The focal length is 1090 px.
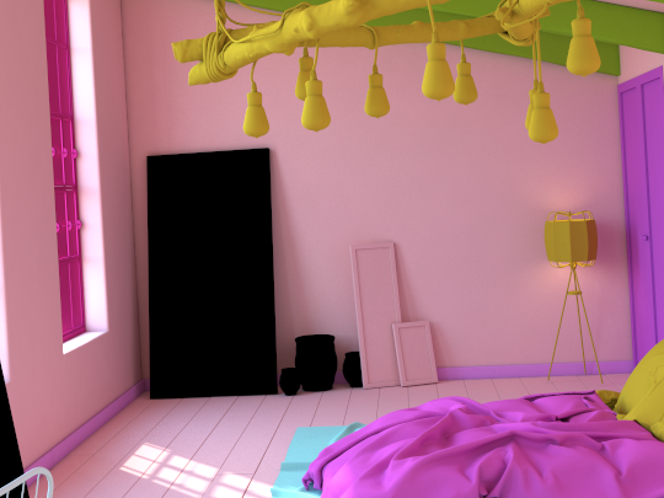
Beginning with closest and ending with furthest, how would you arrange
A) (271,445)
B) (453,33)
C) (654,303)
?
(453,33), (271,445), (654,303)

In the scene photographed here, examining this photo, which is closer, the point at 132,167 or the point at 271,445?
the point at 271,445

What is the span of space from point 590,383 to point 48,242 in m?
4.79

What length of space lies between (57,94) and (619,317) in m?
5.29

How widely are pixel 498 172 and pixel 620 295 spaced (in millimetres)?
1536

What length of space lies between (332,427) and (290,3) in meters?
3.89

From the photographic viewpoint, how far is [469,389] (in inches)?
377

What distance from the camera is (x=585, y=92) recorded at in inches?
387

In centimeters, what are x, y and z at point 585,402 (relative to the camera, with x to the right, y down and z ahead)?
(157, 95, 691)

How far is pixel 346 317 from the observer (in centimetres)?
1009

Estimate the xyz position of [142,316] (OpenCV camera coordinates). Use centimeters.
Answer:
(-178, 63, 1021)

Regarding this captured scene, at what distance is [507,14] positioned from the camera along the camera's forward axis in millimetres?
3672

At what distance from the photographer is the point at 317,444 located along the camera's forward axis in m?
7.81

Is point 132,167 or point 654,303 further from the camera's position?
point 132,167

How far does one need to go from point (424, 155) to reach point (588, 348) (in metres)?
2.27

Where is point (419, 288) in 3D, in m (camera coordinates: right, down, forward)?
(0.80, 0.35, 10.02)

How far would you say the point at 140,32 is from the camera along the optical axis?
1004 centimetres

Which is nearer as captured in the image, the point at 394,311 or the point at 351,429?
the point at 351,429

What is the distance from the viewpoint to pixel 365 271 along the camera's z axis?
9.89 metres

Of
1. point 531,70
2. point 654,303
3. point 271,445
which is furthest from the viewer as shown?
point 531,70

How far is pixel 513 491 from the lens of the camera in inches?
219

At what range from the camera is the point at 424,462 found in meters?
5.61

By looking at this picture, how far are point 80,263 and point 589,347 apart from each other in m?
4.57
